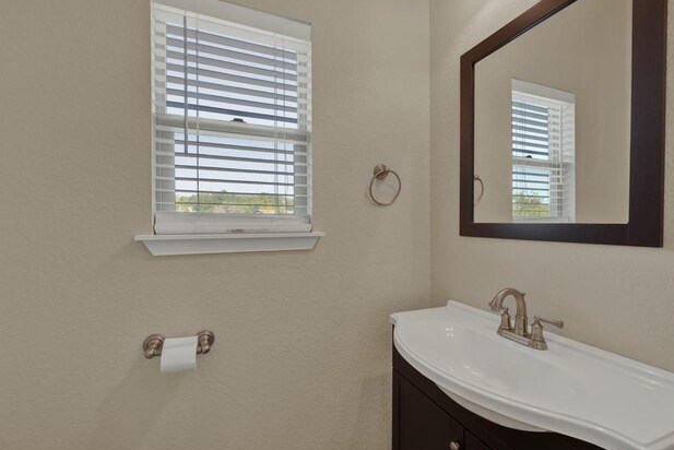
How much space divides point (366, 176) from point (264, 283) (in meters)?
0.64

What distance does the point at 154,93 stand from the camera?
1081mm

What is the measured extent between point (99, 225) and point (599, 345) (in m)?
1.56

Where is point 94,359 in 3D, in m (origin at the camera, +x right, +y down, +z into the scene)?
(-0.81, 0.45, 1.00)

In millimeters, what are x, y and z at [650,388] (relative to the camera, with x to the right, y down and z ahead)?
(718, 374, 669)

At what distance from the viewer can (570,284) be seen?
34.8 inches

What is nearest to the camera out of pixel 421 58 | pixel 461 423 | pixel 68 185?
pixel 461 423

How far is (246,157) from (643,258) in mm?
1270

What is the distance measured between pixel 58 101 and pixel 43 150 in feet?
0.54

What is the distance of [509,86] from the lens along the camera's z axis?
3.65 ft

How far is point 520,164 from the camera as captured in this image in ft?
3.55

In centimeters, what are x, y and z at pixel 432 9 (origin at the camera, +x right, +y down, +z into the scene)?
(47, -106, 146)

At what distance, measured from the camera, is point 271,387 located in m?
1.21

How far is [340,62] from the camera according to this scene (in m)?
1.31

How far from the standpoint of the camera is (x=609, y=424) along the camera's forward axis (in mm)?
535

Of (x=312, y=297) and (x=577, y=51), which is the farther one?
(x=312, y=297)

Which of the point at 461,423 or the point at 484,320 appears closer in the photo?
the point at 461,423

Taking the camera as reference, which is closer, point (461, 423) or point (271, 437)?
point (461, 423)

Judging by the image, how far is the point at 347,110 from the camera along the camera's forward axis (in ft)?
4.32

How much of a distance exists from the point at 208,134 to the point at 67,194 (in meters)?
0.48

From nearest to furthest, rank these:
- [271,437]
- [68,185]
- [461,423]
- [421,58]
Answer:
[461,423], [68,185], [271,437], [421,58]

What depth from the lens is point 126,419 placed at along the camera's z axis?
103cm

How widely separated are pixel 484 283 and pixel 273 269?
0.85 meters
